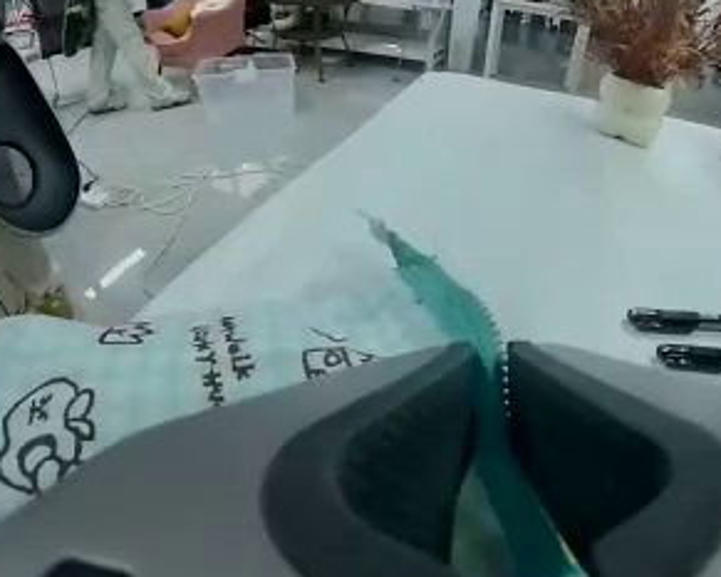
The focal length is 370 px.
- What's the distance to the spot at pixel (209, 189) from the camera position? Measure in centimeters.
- About 168.6 cm.
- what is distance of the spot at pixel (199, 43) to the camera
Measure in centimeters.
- About 216.0 cm.
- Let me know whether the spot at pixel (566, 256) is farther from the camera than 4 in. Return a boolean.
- True
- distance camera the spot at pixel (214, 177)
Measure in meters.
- About 1.753 m.
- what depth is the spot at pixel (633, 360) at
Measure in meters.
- About 0.177 m.
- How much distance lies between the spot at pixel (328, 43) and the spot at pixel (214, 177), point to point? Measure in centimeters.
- About 199.8 cm.
